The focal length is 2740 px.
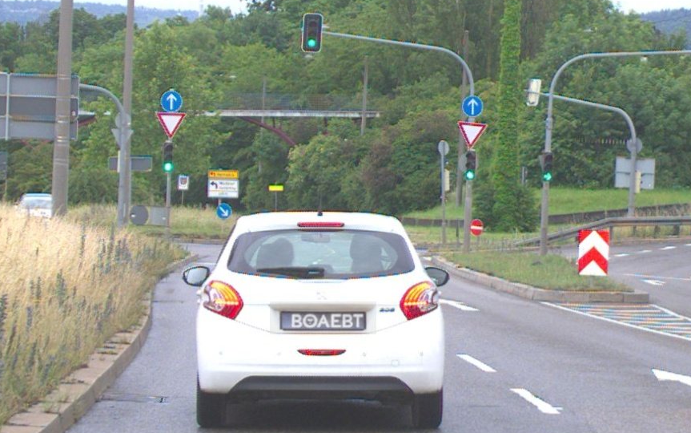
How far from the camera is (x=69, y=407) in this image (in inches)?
708

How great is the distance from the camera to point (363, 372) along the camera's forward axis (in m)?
17.4

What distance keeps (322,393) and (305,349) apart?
300 millimetres

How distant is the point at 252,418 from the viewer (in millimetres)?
17542

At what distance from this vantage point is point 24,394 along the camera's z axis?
16.1 metres

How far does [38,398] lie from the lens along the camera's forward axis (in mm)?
18234

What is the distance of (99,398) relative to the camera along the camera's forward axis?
19496 mm

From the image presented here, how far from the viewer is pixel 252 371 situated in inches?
686

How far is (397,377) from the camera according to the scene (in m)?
17.4

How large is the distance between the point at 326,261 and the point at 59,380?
2724 millimetres

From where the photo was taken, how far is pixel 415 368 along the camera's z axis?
17429 mm

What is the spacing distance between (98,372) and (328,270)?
5.30 m

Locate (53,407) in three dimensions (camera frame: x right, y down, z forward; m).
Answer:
(-1.96, 1.27, 18.46)

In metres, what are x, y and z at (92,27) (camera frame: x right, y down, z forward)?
(-6.02, -4.45, 65.39)

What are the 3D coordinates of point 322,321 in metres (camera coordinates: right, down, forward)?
(-0.15, 0.66, 17.45)
